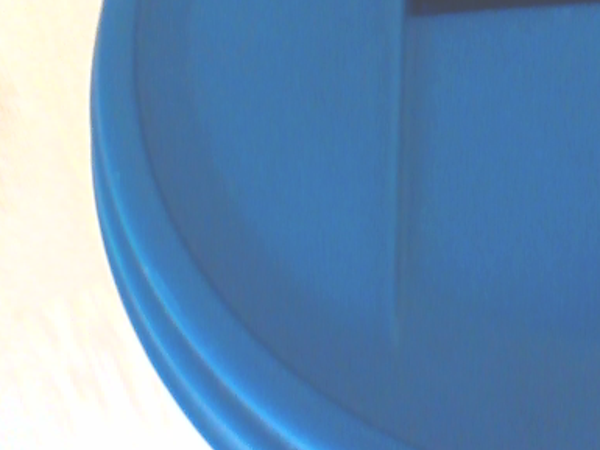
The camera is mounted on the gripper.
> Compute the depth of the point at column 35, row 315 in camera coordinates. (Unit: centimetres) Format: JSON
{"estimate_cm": 44.4}
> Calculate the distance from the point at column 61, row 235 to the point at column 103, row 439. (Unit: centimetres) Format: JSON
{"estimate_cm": 10.8}
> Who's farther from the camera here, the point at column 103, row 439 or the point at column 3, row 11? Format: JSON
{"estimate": "point at column 103, row 439"}
